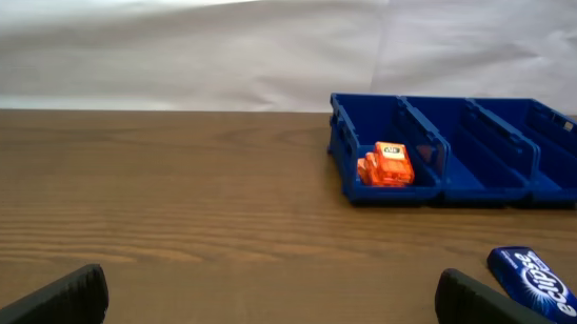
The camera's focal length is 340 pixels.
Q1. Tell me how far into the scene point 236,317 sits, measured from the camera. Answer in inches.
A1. 10.6 in

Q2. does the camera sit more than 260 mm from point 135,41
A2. yes

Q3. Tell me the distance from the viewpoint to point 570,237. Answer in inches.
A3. 15.2 in

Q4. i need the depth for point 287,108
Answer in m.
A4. 0.618 m

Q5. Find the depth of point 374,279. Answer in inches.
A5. 12.4 in

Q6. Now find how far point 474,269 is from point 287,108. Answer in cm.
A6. 38.9 cm

